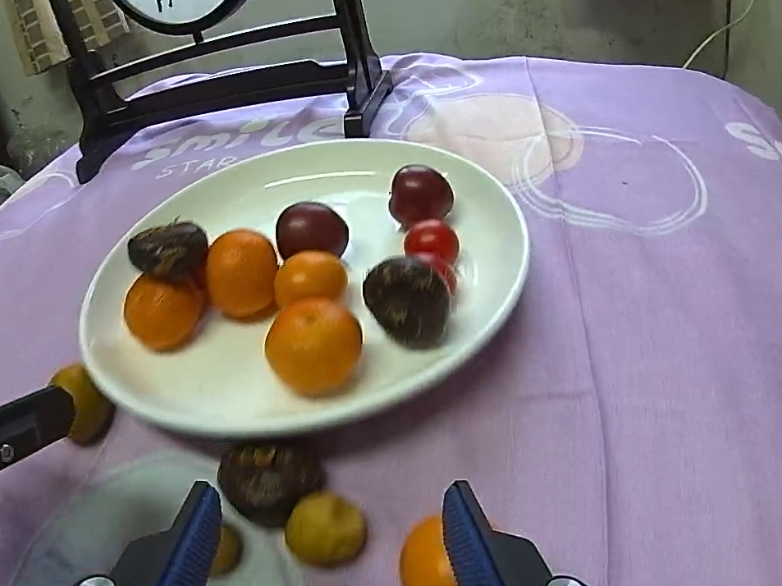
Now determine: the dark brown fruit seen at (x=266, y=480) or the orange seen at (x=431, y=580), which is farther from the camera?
dark brown fruit
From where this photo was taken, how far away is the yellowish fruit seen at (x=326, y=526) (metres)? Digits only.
0.17
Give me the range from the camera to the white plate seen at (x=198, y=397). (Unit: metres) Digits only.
0.24
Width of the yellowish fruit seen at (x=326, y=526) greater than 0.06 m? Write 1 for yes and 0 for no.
0
